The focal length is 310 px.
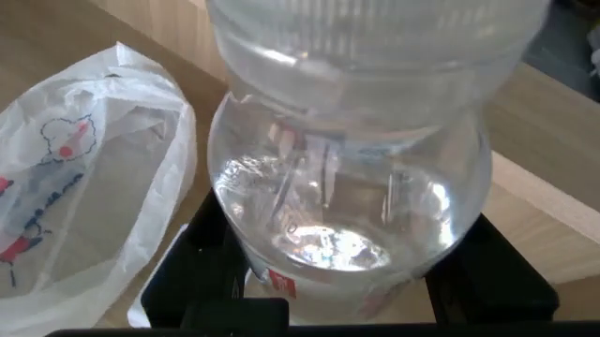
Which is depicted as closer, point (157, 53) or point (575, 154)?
point (575, 154)

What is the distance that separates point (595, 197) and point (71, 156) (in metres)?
0.567

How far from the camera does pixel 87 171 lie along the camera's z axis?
0.403 metres

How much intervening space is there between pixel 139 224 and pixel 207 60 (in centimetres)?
34.0

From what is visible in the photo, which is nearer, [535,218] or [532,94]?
[532,94]

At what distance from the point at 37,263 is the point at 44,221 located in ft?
0.161

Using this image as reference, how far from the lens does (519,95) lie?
1.020 ft

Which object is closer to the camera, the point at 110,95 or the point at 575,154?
the point at 575,154

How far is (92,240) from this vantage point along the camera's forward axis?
364 millimetres

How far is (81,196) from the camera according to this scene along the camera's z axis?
38.7 centimetres

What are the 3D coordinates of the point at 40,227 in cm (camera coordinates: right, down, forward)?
(-30.1, 7.1, 35.5)

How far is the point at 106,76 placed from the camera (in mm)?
378

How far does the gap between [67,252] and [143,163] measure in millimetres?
139

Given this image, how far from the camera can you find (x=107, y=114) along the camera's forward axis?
0.408 meters

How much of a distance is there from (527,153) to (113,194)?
0.459 meters

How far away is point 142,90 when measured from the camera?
37.5 centimetres

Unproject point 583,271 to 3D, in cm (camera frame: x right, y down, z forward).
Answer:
(47.2, 17.2, 49.9)

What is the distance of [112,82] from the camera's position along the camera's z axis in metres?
0.379

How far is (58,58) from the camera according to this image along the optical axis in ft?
1.585

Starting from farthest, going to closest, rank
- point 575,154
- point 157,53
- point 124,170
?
point 157,53 > point 124,170 > point 575,154

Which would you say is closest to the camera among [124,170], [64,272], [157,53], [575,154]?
[575,154]

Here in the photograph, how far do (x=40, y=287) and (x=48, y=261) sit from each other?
0.028 meters

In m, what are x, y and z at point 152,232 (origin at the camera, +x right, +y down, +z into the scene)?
(-0.153, 0.069, 0.322)
